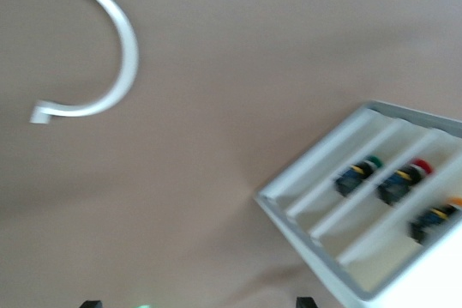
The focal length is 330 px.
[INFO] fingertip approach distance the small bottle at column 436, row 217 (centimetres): 26.9
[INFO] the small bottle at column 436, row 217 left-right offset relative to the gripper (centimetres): right 29.1
